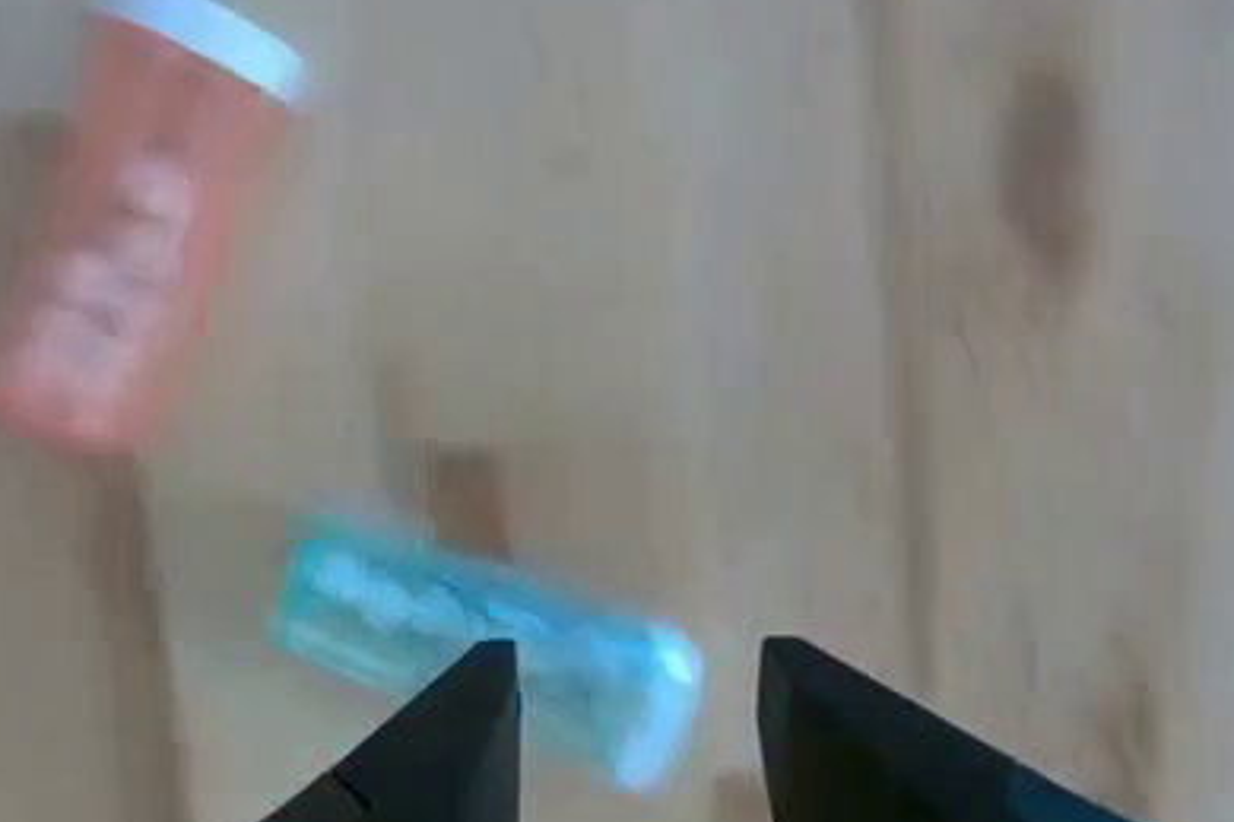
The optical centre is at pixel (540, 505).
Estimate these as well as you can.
Input: Please state where the orange bottle is relative to the camera as three numbers (x, y, z) in centimeters, using axes x right, y down, z forward.
Output: [-5.5, -6.1, 15.1]
